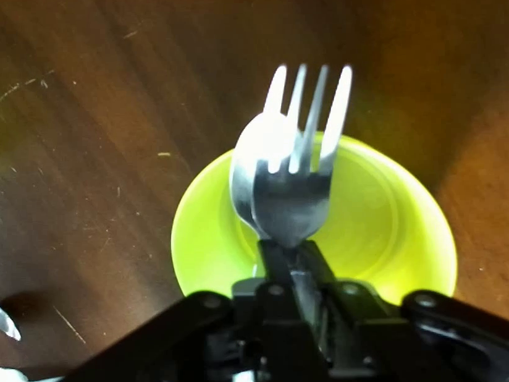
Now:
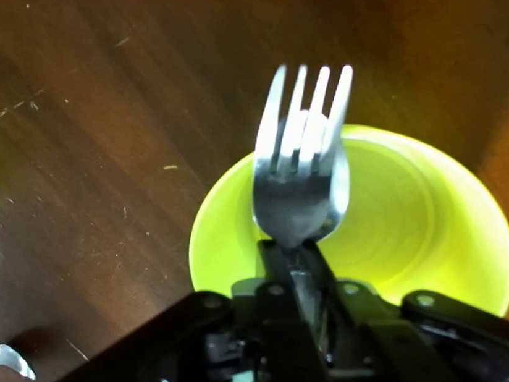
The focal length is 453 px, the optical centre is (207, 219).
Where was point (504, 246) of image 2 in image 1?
[448, 255]
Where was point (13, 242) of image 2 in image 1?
[12, 209]
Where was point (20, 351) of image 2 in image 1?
[8, 312]
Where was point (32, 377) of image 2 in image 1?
[17, 338]
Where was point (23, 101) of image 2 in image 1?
[35, 79]
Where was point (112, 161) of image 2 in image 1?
[111, 142]
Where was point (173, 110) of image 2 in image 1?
[171, 102]
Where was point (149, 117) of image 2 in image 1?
[149, 106]
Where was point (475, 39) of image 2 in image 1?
[446, 68]
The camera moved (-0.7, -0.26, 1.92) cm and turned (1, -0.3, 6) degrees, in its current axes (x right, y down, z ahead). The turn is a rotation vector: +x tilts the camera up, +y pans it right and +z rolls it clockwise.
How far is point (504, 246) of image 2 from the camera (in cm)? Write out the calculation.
In image 1: (448, 255)
Lens distortion: small
Without the rotation = (448, 255) rotated by (-1, 0.3, -6) degrees = (454, 237)
Disparity in x = 454 - 504 = -50 px
Pixels from centre = 454 - 207 = 247 px
Depth = (focal length * move right - pixels from centre * move ahead) / disparity = (453 * (-0.7) - 247 * 1.92) / (-50) = (-317.1 - 474.24) / (-50) = -791.34 / (-50) = 15.8 cm
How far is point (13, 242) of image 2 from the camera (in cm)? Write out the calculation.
In image 1: (12, 209)
Lens distortion: small
Without the rotation = (12, 209) rotated by (-1, 0.3, -6) degrees = (15, 237)
Disparity in y = 237 - 242 = -5 px, too small to triangulate
Estimated depth: about 27.4 cm
